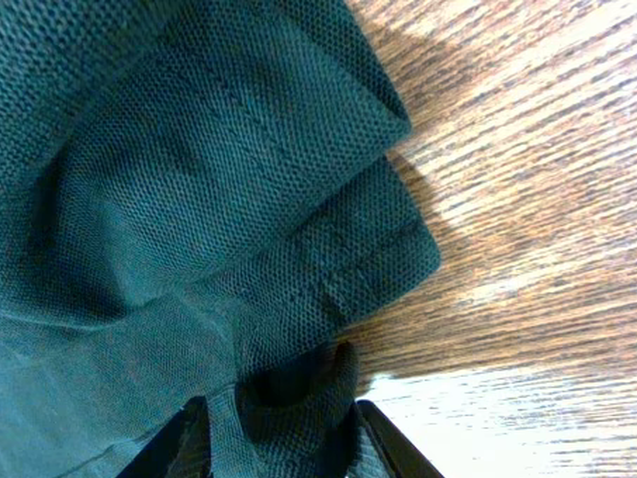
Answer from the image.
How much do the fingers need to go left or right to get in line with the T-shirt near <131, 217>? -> Left 31 mm
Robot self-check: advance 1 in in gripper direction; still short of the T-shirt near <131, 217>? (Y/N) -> N
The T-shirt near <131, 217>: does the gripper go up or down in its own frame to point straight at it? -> Up
